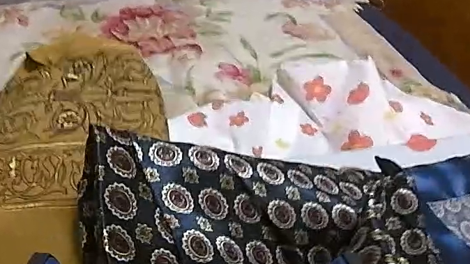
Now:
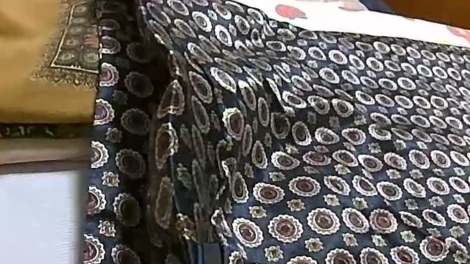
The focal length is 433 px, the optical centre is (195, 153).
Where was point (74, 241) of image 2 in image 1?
out of view
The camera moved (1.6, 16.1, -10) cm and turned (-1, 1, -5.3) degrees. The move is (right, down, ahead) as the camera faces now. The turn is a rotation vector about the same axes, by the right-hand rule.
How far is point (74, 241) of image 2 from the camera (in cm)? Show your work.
Same point in image 1: out of view, so can't triangulate
Depth ≈ 17.6 cm
